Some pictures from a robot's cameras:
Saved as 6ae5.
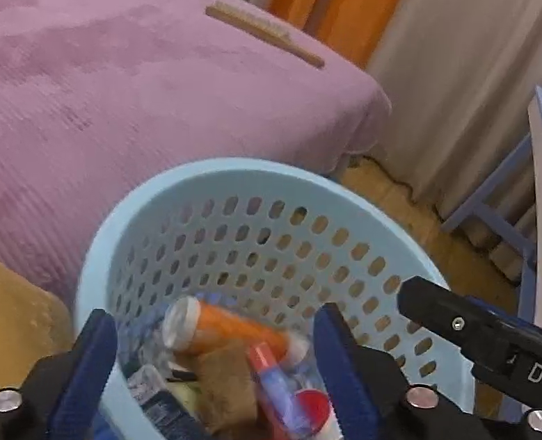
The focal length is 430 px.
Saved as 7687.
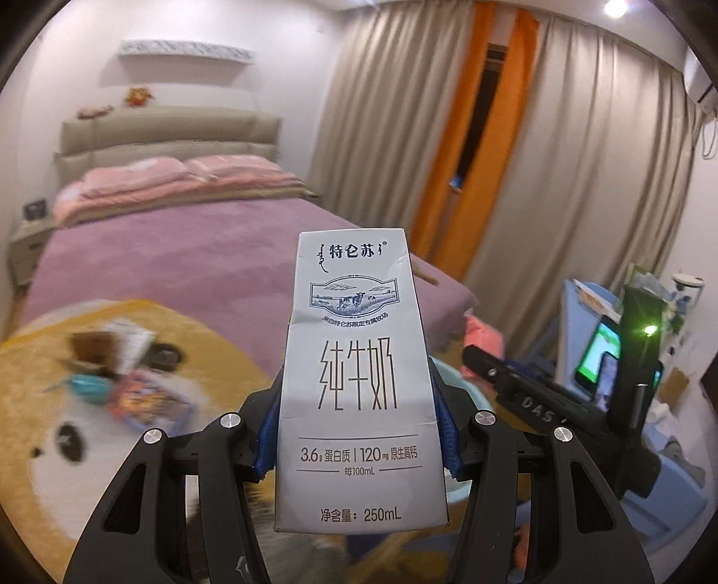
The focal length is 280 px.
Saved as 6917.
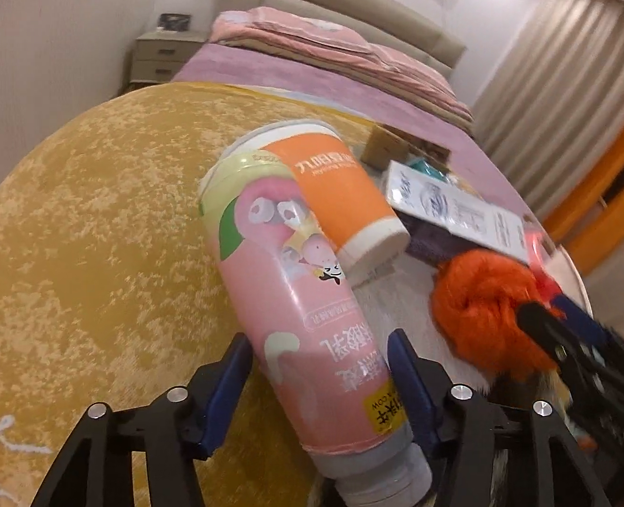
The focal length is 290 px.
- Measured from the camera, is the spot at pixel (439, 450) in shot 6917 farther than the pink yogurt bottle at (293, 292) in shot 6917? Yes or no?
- no
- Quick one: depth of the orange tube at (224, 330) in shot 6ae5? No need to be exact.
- around 350 millimeters
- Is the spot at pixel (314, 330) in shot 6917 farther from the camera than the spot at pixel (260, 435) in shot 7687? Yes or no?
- yes
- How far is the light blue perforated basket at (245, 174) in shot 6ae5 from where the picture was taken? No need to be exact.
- around 315 millimeters
